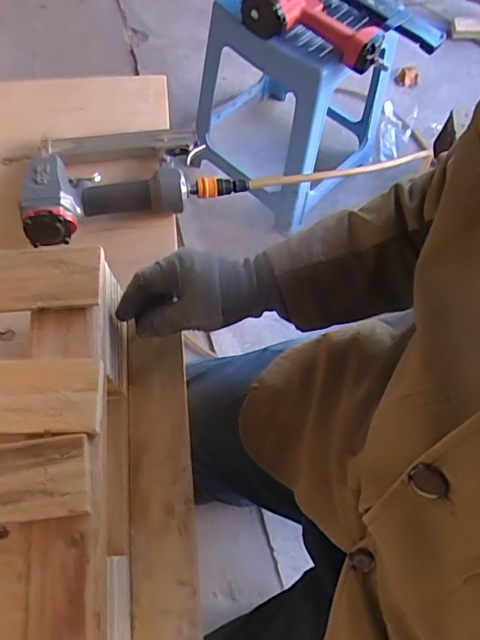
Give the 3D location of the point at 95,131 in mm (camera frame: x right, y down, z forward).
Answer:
(-211, -275, 734)

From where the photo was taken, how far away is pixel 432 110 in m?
1.606

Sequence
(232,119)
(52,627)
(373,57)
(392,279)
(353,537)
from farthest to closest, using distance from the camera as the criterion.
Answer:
1. (232,119)
2. (373,57)
3. (392,279)
4. (353,537)
5. (52,627)

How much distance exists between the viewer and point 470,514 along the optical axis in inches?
10.55

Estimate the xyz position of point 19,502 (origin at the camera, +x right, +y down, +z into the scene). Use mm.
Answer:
(-168, 139, 383)

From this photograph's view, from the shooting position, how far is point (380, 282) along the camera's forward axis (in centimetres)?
49.1

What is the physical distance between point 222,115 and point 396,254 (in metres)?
1.083

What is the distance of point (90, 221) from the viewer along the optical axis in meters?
0.624

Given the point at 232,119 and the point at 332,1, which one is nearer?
the point at 332,1

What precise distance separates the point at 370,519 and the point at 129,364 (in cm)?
30.9

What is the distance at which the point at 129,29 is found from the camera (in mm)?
1548

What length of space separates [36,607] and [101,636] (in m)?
0.052

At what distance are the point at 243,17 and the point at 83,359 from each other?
2.921ft

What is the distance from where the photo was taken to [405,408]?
320 millimetres

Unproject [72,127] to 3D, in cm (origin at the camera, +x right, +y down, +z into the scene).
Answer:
(-23.7, -27.3, 71.2)

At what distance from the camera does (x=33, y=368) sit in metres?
0.422

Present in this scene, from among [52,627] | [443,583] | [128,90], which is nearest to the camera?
[443,583]

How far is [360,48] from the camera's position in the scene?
96.8 centimetres

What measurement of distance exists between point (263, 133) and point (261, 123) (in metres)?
0.033

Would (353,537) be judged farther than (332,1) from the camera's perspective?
No

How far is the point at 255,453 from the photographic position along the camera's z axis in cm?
59.2

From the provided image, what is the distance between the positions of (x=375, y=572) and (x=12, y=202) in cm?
58.7

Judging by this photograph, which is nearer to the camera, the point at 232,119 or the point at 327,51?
the point at 327,51
